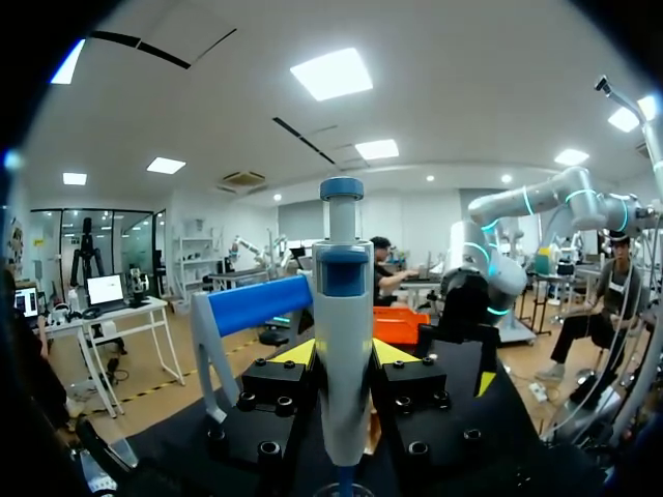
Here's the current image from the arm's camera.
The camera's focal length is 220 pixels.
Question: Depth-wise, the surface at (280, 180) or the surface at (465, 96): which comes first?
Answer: The surface at (465, 96)

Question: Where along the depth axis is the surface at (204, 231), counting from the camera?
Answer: 4.32m

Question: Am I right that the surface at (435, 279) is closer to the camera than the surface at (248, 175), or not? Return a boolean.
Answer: True

